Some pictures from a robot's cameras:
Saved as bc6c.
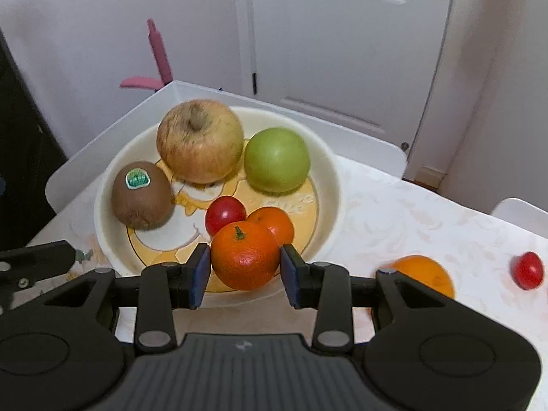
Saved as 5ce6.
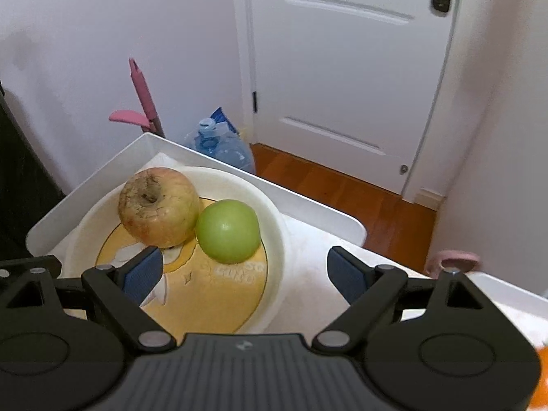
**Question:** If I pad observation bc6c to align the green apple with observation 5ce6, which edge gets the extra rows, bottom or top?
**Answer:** Top

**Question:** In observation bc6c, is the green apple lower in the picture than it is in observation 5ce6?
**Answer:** No

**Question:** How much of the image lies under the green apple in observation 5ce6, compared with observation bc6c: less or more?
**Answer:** Less

